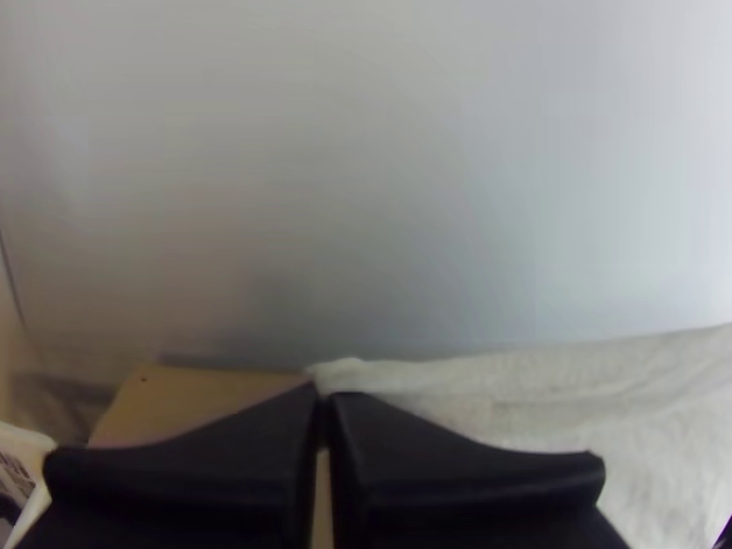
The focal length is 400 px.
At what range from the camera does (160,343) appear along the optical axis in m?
0.560

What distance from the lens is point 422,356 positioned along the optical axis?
56.1 cm

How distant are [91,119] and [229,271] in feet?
0.935

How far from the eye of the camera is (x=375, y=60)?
390 millimetres

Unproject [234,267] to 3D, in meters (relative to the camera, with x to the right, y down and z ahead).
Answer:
(-0.170, -0.010, 0.503)

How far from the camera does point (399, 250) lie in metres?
0.491

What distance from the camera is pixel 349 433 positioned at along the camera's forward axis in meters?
0.065

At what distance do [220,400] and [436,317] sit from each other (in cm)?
29.5

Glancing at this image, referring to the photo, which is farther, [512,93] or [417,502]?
[512,93]

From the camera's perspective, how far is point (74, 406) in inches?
25.54

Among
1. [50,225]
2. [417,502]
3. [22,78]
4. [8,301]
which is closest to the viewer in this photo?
[417,502]

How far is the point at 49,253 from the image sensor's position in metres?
0.496

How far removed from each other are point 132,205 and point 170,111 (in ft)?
0.463

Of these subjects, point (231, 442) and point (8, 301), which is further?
point (8, 301)

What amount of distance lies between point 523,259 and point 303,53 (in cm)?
36.5

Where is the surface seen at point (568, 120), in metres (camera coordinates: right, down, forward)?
(0.247, -0.184, 0.416)

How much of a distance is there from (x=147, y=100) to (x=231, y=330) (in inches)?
13.17

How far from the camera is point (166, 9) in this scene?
1.153 ft

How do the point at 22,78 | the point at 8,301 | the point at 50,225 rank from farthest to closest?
the point at 8,301 > the point at 50,225 > the point at 22,78

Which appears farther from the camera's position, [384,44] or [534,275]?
[534,275]

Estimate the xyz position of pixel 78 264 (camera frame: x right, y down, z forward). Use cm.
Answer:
(-43.7, -2.0, 50.3)

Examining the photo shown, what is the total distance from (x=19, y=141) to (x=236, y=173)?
37.2 cm

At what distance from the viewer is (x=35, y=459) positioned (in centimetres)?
29.3
